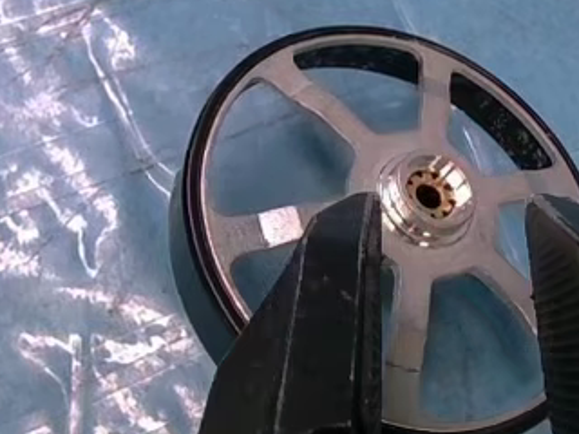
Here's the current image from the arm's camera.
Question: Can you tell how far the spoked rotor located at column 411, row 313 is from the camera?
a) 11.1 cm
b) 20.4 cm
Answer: a) 11.1 cm

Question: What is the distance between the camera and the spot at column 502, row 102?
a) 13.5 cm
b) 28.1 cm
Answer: a) 13.5 cm

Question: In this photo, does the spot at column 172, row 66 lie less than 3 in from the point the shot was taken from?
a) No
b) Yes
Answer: a) No

